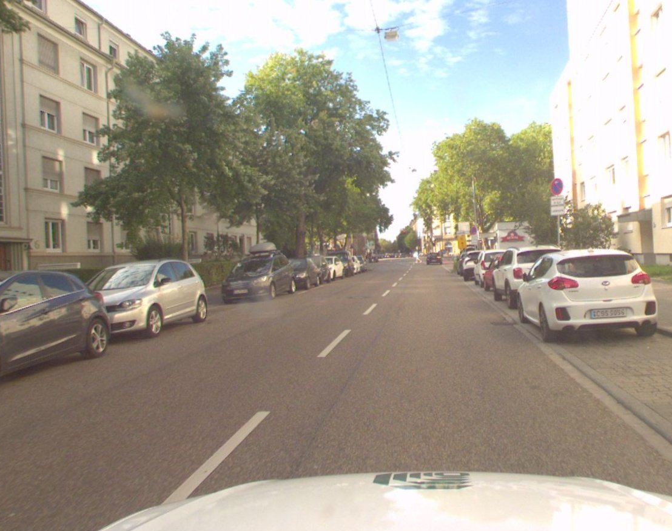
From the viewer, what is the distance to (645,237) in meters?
28.1

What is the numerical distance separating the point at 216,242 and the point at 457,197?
37.0 metres

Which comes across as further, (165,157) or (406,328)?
(165,157)

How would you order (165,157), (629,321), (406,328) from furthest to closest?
(165,157), (406,328), (629,321)

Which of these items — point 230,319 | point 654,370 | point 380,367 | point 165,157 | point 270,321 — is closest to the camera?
point 654,370

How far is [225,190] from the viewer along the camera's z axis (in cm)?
2460

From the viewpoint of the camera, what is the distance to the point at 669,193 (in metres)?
23.8

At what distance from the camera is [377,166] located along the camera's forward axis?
44.8 meters

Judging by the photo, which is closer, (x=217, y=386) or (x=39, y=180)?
(x=217, y=386)

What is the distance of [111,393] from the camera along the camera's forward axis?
6.83 meters

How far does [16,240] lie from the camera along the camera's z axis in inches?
1118

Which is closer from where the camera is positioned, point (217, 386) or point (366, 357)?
point (217, 386)

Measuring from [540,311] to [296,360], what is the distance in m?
3.86

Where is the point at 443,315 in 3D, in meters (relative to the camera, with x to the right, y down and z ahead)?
(2.63, 1.18, 13.82)

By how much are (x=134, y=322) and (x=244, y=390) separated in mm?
5778

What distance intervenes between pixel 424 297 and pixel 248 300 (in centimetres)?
644

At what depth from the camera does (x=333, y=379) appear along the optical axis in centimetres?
705

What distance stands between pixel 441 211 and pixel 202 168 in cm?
5340

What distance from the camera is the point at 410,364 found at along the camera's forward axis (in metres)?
7.84

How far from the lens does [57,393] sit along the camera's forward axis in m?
7.06

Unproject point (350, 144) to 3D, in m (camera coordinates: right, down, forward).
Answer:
(1.39, -8.98, 44.25)

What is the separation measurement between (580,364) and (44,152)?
1185 inches

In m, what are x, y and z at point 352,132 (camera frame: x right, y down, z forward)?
(1.51, -9.84, 43.99)
